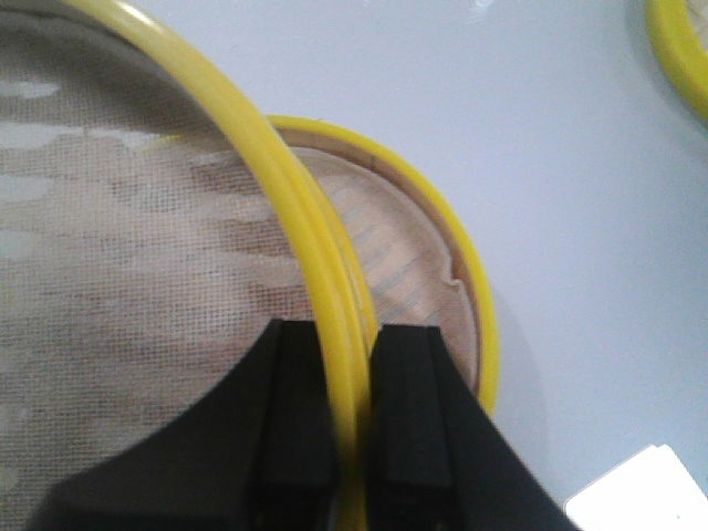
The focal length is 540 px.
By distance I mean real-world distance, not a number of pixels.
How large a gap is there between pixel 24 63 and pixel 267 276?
90 mm

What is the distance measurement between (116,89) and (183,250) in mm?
48

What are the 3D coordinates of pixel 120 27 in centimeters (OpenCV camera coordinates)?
(-4.8, -4.4, 11.1)

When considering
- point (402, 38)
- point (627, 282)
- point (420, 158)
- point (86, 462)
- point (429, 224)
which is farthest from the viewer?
point (402, 38)

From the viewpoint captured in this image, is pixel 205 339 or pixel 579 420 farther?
pixel 579 420

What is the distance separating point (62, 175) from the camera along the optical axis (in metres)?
0.156

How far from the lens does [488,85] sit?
342 millimetres

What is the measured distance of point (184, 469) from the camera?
2.67 inches

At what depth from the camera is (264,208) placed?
14.7 cm

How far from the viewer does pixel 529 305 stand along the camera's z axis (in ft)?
0.962

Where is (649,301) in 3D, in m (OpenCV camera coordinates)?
(0.157, 0.032, 0.292)

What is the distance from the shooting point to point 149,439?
0.242ft

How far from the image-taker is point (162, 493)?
0.063 m

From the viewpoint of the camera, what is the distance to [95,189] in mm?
155

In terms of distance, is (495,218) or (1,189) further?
(495,218)

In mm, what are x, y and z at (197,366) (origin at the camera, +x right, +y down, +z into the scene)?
(-42, 33, 145)

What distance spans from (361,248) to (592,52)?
8.43 inches

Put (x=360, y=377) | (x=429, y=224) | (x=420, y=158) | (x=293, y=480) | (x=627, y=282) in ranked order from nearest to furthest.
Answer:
(x=293, y=480) < (x=360, y=377) < (x=429, y=224) < (x=627, y=282) < (x=420, y=158)

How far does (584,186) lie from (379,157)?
13.5 centimetres

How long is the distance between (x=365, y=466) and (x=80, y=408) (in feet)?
0.321

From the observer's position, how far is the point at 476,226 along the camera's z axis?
31.0 centimetres

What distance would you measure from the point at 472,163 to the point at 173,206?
21.3 cm
